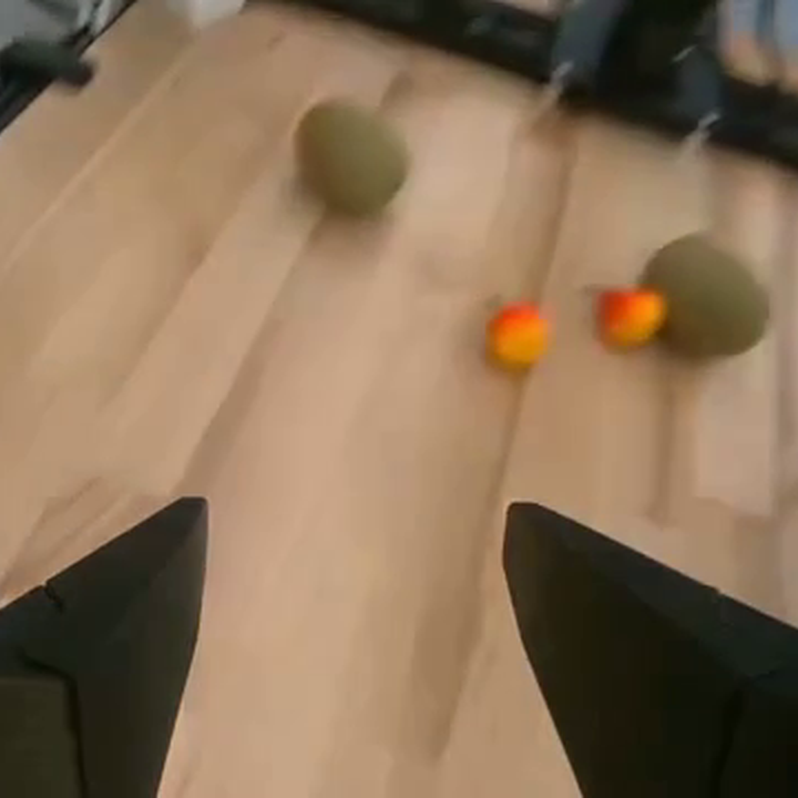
1. Which direction would be a mistaken instruction for sliding from the dark round fruit located at x=719, y=307 over to the small yellow-orange round fruit located at x=517, y=329 in this image, left or right?
Right.
2. If the camera turned away from the dark round fruit located at x=719, y=307 by mistake, from which edge of the view would the dark round fruit located at x=719, y=307 leave, left or right?
Right.
3. If the gripper shifted slightly right, as seen from its camera, would its distance to the small yellow-orange round fruit located at x=517, y=329 become larger or smaller?
Smaller.
